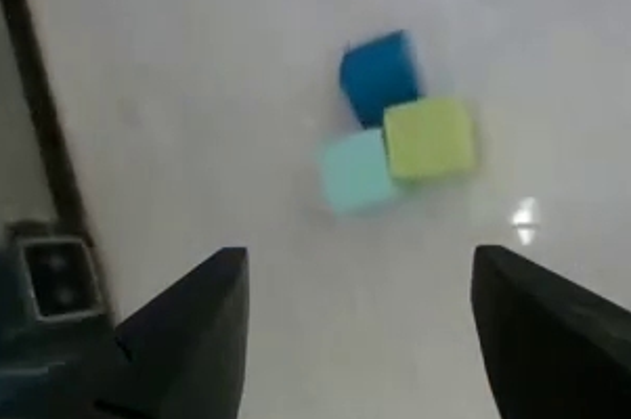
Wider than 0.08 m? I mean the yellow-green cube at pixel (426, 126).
no
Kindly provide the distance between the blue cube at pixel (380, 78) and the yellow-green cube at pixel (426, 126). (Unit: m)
~0.039 m
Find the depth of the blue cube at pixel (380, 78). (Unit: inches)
~11.8 in
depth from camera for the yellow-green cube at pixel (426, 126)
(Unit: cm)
~27.2 cm
